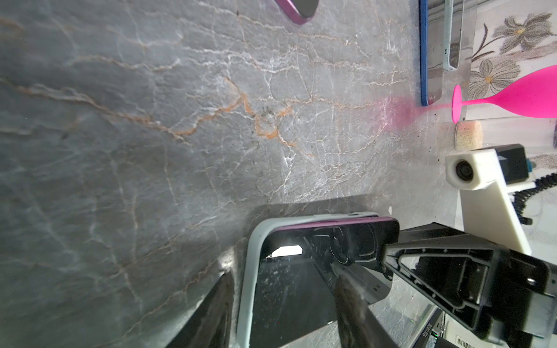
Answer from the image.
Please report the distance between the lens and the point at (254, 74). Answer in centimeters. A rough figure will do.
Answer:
Approx. 11 centimeters
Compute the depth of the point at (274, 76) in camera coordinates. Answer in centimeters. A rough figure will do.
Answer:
Approx. 11 centimeters
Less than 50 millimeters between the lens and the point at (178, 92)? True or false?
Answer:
False
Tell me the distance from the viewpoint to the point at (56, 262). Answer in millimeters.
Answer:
Approx. 65 millimeters
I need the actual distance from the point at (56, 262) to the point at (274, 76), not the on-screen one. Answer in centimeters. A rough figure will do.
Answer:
Approx. 12 centimeters
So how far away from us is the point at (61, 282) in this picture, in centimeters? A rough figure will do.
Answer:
Approx. 7 centimeters
